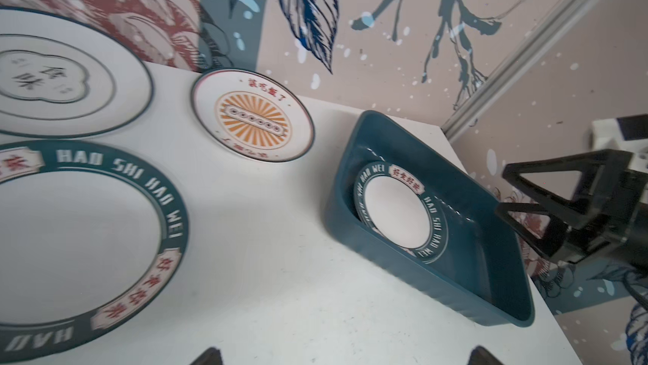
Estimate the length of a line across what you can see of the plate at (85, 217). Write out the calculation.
Physical size ≈ 17.7 cm
Opposite edges: (84, 141), (84, 342)
Size in the image = 342 - 141 = 201 px
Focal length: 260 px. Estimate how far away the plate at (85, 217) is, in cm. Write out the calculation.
Distance from the camera = focal length × physical size / size in the image = 260 × 17.7 / 201 = 22.9 cm
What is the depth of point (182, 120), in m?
0.336
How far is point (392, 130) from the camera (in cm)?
45.9
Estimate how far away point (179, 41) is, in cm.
36.7
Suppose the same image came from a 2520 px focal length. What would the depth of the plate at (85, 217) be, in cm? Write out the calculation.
Distance from the camera = focal length × physical size / size in the image = 2520 × 17.7 / 201 = 221.9 cm
